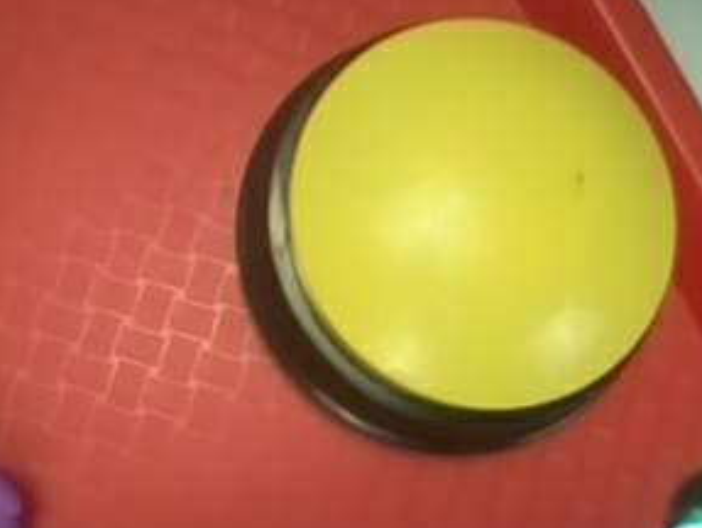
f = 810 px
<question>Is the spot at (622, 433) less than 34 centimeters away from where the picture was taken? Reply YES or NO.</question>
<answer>YES</answer>
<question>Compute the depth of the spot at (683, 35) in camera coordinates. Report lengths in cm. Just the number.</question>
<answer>20</answer>
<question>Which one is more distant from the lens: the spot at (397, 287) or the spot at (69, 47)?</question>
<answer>spot at (69, 47)</answer>
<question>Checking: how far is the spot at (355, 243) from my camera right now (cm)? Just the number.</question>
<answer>14</answer>
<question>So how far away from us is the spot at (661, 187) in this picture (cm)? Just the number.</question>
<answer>15</answer>
